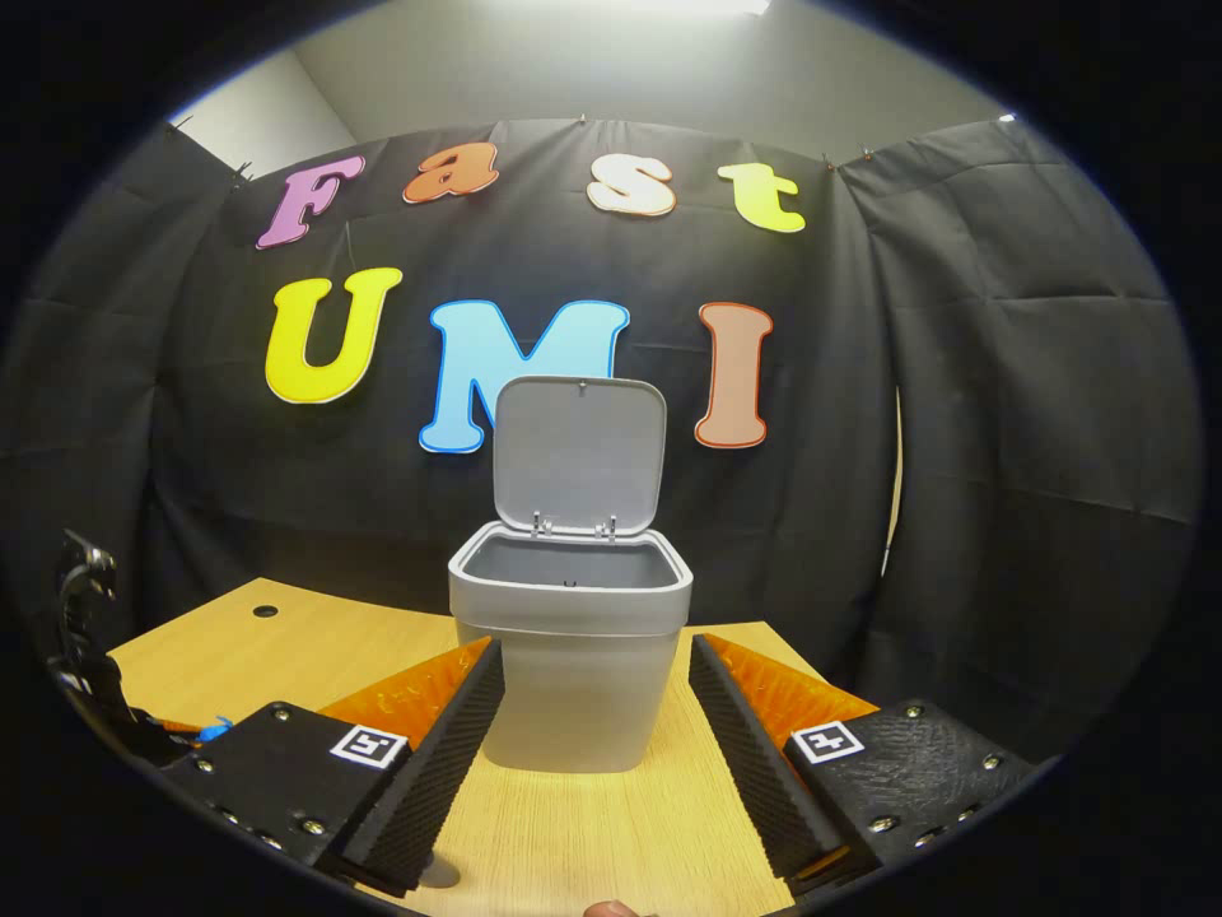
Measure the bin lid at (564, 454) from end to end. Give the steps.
True span ≈ 19.1 cm
Endpoints: (494, 451), (662, 459)
Span in pixels = √((662 - 494)² + (459 - 451)²) = 168 px
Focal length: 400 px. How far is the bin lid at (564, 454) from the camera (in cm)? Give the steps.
Distance from the camera = focal length × true span / span in pixels = 400 × 19.1 / 168 = 45.5 cm
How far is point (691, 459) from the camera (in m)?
0.706
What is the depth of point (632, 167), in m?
0.638
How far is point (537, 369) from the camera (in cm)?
63.2
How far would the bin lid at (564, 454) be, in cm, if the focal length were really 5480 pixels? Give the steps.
Distance from the camera = focal length × true span / span in pixels = 5480 × 19.1 / 168 = 623.0 cm
